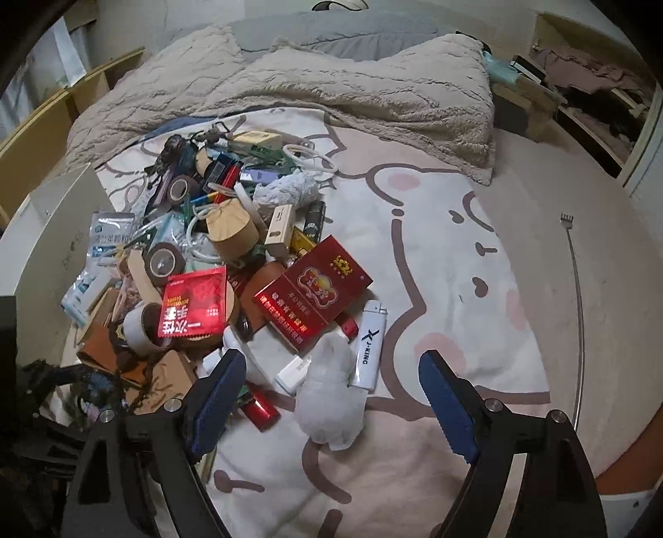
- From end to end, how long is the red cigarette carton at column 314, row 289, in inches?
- close to 3.2 in
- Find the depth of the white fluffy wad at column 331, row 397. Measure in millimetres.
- Maybe 149 mm.
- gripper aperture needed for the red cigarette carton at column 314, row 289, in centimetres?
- I'd estimate 5.2 cm.
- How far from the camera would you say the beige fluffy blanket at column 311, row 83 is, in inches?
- Its depth is about 14.0 in.
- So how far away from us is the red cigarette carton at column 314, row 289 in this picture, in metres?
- Somewhere near 0.194 m.
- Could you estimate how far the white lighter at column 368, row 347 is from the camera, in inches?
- Estimated at 7.6 in.
